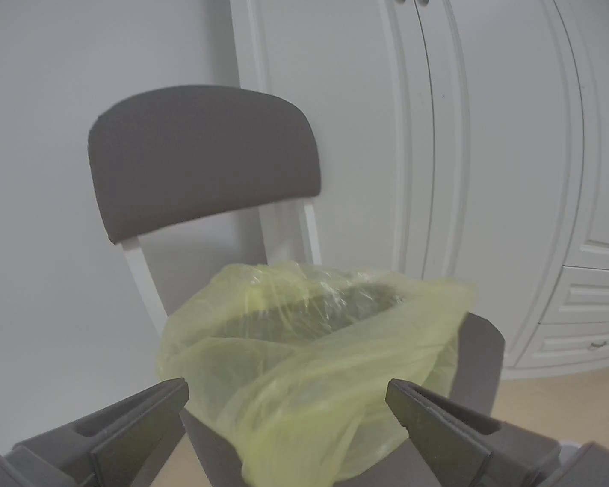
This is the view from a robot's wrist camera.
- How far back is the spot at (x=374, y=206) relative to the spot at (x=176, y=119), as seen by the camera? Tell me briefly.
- Around 21.5 centimeters, I think.
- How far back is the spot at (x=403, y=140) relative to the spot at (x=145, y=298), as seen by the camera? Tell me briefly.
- Around 14.5 centimeters, I think.
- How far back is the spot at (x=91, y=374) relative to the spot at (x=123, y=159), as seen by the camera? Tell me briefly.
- Around 6.0 centimeters, I think.
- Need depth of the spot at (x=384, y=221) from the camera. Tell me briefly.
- 47.5 centimeters, roughly.
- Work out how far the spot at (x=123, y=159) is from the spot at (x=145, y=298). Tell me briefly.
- 19.1 centimeters
